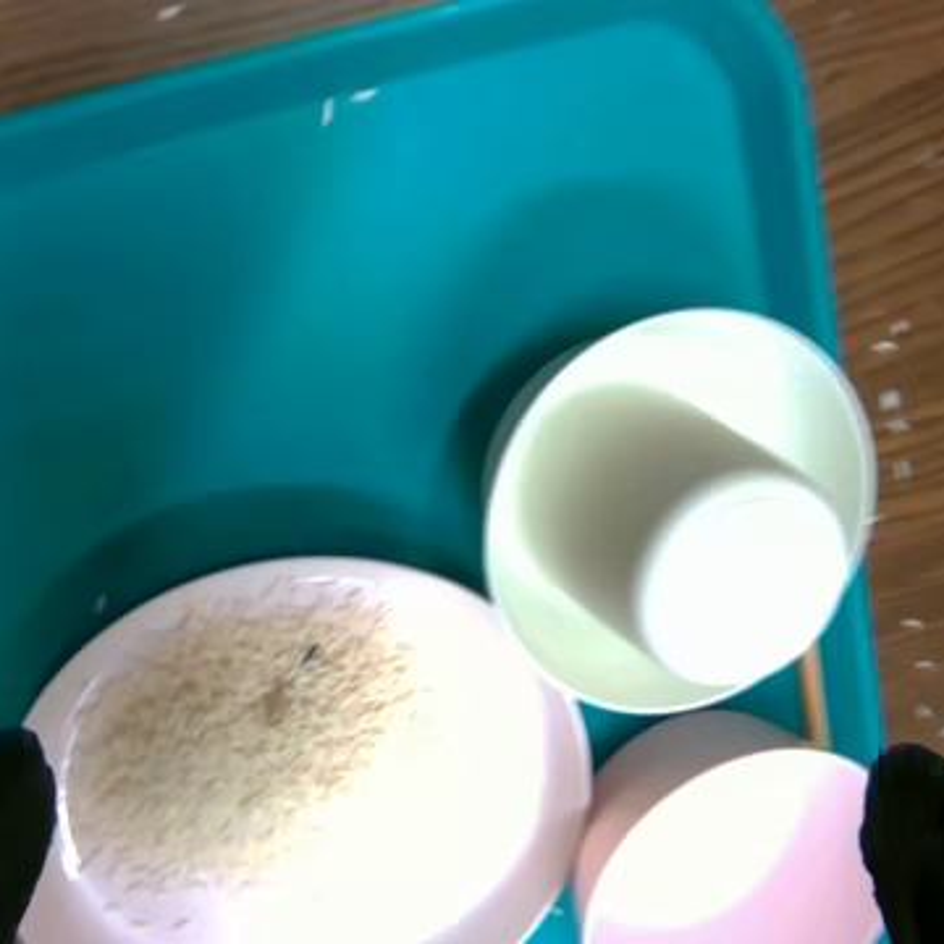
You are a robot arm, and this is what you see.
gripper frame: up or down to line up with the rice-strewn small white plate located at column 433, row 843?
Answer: Down.
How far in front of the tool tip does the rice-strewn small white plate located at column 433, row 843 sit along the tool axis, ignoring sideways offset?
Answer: About 14.1 cm.
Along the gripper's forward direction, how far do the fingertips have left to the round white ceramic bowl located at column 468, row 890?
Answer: About 13.8 cm.
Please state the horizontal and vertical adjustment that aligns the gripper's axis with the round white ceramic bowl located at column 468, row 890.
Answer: Right: 0.3 cm / down: 19.7 cm.
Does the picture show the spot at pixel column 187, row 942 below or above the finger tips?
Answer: Below.
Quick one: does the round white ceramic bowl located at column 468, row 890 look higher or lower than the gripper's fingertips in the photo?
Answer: Lower.
